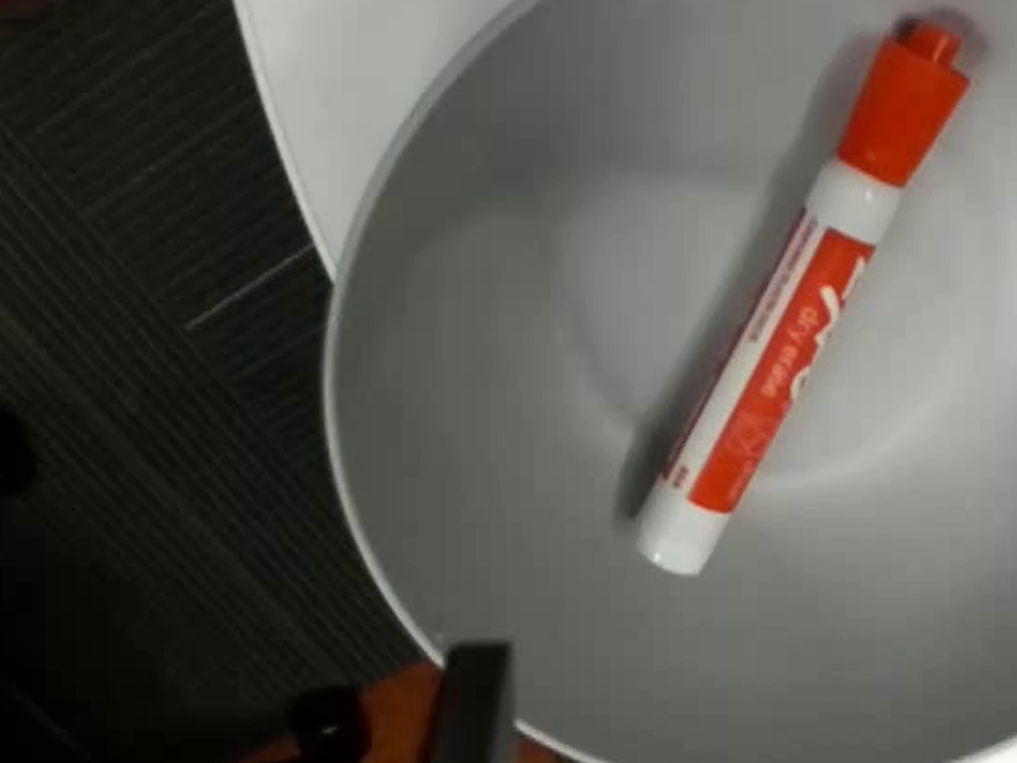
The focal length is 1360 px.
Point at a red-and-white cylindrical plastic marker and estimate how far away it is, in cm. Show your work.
Location: (910, 95)
Opposite edges: (663, 568), (943, 27)
Size in pixels = sqrt((943 - 663)^2 + (568 - 27)^2) = 609 px
Actual size ≈ 12.2 cm
Depth = focal length * actual size / size in pixels = 1360 * 12.2 / 609 = 27.2 cm
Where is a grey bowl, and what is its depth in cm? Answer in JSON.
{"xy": [1008, 493], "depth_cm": 29.6}
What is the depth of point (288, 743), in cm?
126.8
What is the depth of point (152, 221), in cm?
101.9
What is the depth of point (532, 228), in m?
0.27
